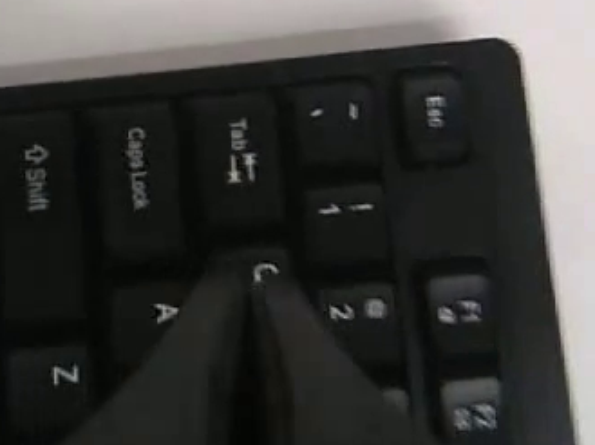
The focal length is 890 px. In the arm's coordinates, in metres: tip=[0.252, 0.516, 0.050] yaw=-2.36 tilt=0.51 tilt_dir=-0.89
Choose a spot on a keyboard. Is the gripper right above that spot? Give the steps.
Keyboard: at (18, 265)
Spot straight below the gripper: (220, 349)
Error right in the picture ~ -0.038 m
Error up in the picture ~ 0.016 m
Picture right, in the arm's axes = (cos(yaw), sin(yaw)) = (cos(-2.36), sin(-2.36)) = (-0.710, -0.704)
Picture up, in the arm's axes = (-sin(yaw), cos(yaw)) = (0.704, -0.710)
Move = error right * picture right + error up * picture up = -0.038 * (-0.710, -0.704) + 0.016 * (0.704, -0.710) = (0.038, 0.015) m
Goal = tip + move = (0.252, 0.516) + (0.038, 0.015) = (0.290, 0.531) m
Length of the move = sqrt(0.038**2 + 0.015**2) = 0.041 m
Lined up (within 0.02 m)? 0.041 >= 0.02, so no
